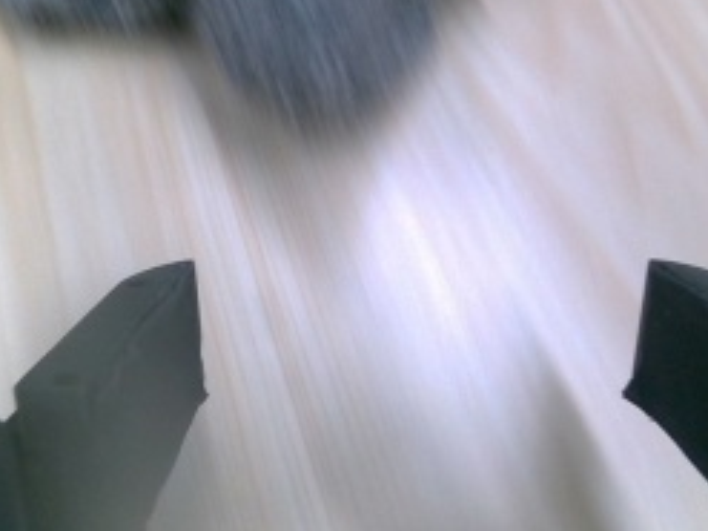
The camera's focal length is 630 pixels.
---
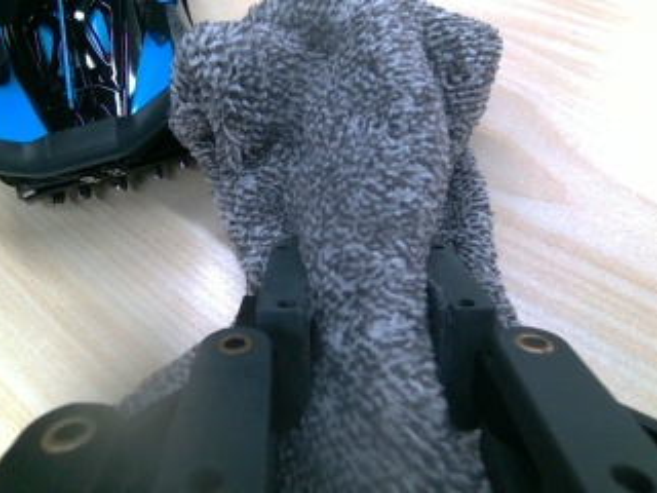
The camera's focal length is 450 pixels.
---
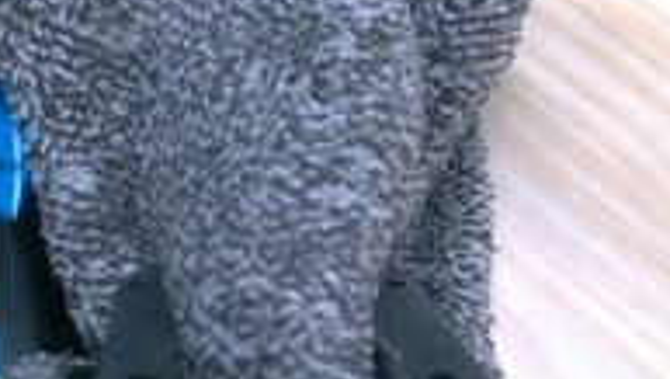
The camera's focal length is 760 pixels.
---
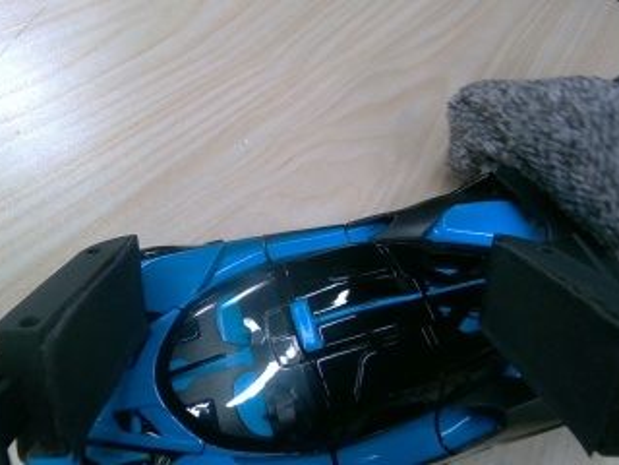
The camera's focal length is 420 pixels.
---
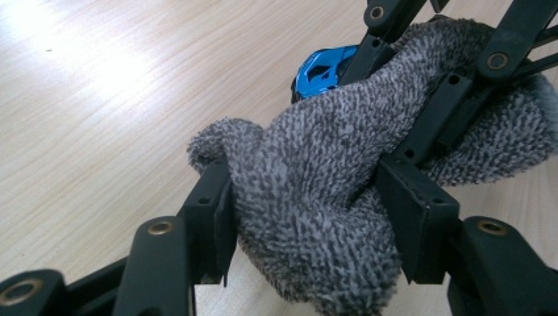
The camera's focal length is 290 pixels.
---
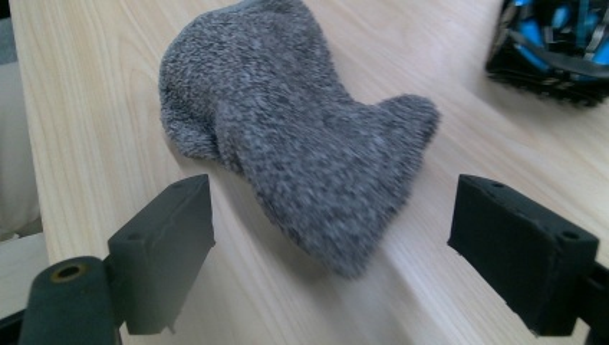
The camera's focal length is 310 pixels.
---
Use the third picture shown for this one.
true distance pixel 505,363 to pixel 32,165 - 3 inches
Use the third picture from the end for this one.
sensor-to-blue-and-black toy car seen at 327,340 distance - 4 inches
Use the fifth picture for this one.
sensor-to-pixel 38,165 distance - 7 inches
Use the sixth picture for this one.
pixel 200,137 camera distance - 6 inches
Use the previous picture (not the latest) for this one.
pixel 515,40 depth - 3 inches
